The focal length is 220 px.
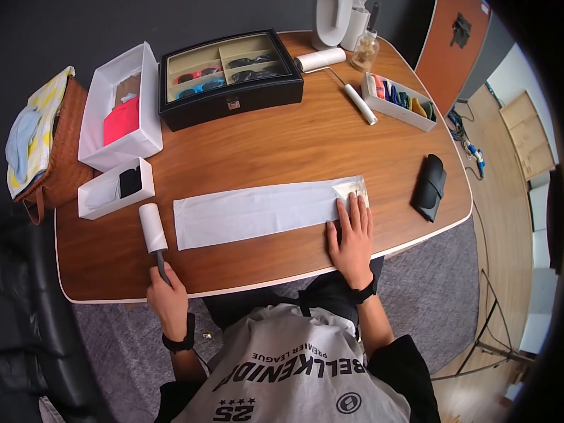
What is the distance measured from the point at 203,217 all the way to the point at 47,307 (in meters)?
1.405

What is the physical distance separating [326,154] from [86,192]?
0.612 meters

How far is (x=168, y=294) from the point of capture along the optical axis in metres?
0.341

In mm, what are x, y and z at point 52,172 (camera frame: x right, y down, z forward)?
(-514, -103, 278)

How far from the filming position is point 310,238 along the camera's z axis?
0.444m

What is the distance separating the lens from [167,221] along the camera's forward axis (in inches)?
17.00

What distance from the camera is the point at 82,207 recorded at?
1.251 ft

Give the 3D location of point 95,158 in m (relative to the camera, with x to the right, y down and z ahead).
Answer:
(-0.432, -0.135, 0.362)

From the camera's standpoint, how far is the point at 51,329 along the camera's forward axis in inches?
23.71

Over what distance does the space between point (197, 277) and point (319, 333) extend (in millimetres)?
275

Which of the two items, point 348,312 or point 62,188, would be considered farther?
point 348,312

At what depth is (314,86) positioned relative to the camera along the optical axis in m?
0.510

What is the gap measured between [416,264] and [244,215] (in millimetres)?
1175

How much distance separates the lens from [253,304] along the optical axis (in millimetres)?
591

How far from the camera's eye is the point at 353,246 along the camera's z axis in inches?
15.95

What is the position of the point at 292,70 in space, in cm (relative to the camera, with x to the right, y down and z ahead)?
(4.2, -32.1, 42.5)

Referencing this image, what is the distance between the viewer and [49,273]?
0.684 meters

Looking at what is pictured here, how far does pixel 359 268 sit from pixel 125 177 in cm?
57.3

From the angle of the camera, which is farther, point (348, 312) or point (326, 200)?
point (348, 312)

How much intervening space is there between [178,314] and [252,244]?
0.676ft
